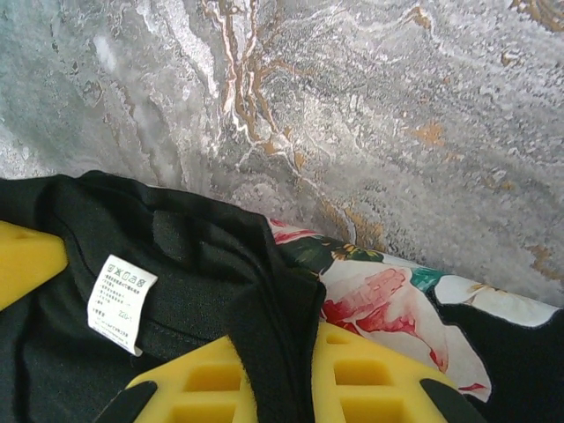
camera depth of the spot at x=509, y=172 = 99 mm.
spatial distance the spot at x=117, y=363 to the spot at x=177, y=351 = 28 mm.
the spot at x=350, y=358 range from camera = 71 mm.
real distance the spot at x=542, y=14 to the spot at x=131, y=267 = 142 mm.
the spot at x=131, y=267 distance to camera = 109 mm.
the spot at x=177, y=351 distance from lens = 100 mm.
